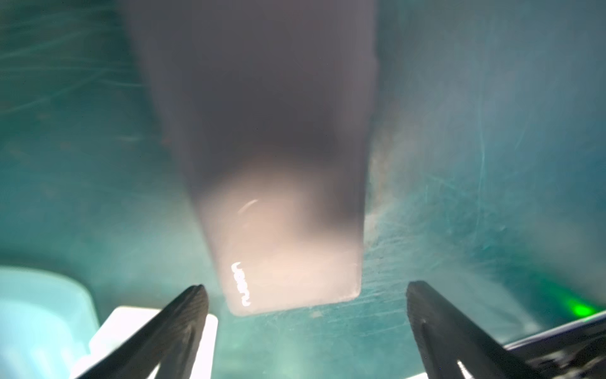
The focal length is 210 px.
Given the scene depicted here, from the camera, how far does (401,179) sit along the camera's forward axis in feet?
0.384

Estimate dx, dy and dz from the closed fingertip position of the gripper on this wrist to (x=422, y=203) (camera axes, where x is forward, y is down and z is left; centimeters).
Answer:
(3.0, -3.9, -7.0)

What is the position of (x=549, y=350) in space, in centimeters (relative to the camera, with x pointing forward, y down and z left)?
(20.6, 15.2, -24.0)

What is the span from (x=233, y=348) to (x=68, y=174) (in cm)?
15.1

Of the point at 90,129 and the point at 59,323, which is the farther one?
the point at 59,323

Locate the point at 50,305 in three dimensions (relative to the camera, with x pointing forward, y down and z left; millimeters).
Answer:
(110, 60, 131)

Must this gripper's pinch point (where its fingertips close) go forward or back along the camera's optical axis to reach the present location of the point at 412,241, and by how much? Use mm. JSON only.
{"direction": "forward", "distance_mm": 42}

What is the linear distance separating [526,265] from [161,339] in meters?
0.230

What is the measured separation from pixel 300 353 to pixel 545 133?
0.215 meters

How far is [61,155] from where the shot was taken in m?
0.095

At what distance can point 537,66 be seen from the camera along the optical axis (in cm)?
9.9

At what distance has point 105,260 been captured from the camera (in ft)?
0.392

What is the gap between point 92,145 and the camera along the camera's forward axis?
9.5cm

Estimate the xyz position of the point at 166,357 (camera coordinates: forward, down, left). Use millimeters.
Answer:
(78, 60, 50)

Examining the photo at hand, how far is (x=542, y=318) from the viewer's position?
0.190m

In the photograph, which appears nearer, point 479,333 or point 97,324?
point 479,333

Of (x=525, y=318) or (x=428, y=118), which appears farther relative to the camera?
(x=525, y=318)

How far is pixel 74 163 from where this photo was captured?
0.320 feet

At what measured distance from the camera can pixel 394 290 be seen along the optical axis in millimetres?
155

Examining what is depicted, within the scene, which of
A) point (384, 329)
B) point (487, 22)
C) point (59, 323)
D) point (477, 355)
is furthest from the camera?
point (384, 329)

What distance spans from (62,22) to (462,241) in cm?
22.4

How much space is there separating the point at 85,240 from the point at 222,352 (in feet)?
0.393

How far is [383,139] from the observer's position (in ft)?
0.349

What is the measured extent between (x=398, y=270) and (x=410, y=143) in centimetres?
8.5

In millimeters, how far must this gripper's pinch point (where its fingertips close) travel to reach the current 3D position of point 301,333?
92

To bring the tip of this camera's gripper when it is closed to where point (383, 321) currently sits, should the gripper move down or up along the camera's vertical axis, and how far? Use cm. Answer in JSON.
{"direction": "down", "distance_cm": 5.4}

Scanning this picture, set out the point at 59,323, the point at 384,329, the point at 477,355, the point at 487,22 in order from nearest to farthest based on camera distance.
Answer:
the point at 477,355
the point at 487,22
the point at 59,323
the point at 384,329
